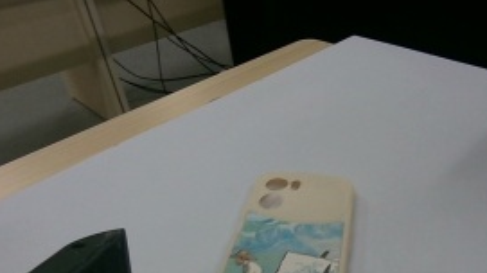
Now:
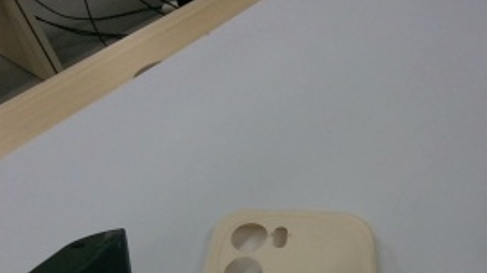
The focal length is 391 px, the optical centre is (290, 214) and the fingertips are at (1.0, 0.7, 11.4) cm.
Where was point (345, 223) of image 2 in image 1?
[337, 181]
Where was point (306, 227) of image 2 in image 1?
[312, 181]
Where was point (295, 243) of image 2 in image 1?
[304, 188]
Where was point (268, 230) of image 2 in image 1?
[288, 181]
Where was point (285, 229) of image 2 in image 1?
[299, 181]
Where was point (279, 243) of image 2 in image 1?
[294, 188]
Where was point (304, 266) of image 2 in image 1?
[308, 199]
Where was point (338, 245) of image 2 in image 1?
[331, 191]
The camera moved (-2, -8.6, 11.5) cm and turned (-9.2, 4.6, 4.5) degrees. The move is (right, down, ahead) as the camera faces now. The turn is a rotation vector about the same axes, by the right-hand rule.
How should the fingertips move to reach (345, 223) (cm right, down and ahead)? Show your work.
Same point in image 1: (337, 181)
Lens distortion: small
With the camera's turn undone = (337, 181) rotated by (9.2, -4.6, -4.5) degrees = (301, 114)
Disparity in y = 114 − 223 = -109 px
Pixels from centre = 114 − 214 = -100 px
Depth = (focal length × move down − pixels from centre × move ahead) / disparity = (391 × (-8.6) − (-100) × 11.5) / (-109) = (-3362.6 − (-1150)) / (-109) = -2212.6 / (-109) = 20.3 cm
Right of the camera = (x − centre x) × depth / focal length = (345 − 290) × 20.3 / 391 = 2.9 cm
Down from the camera = (y − centre y) × depth / focal length = (223 − 214) × 20.3 / 391 = 0.5 cm
Offset = (right, down, depth) − fingertips = (2.9, 0.5, 20.3) − (1.0, 0.7, 11.4) = (1.9, -0.2, 8.9) cm
Between the fingers? no
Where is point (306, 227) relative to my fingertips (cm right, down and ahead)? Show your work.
Same point in image 1: (312, 181)
Lens distortion: small
With the camera's turn undone = (312, 181) rotated by (9.2, -4.6, -4.5) degrees = (275, 116)
Disparity in y = 116 − 227 = -111 px
Pixels from centre = 116 − 214 = -98 px
Depth = (focal length × move down − pixels from centre × move ahead) / disparity = (391 × (-8.6) − (-98) × 11.5) / (-111) = (-3362.6 − (-1127)) / (-111) = -2235.6 / (-111) = 20.1 cm
Right of the camera = (x − centre x) × depth / focal length = (306 − 290) × 20.1 / 391 = 0.8 cm
Down from the camera = (y − centre y) × depth / focal length = (227 − 214) × 20.1 / 391 = 0.7 cm
Offset = (right, down, depth) − fingertips = (0.8, 0.7, 20.1) − (1.0, 0.7, 11.4) = (-0.2, 0.0, 8.7) cm
Between the fingers? no
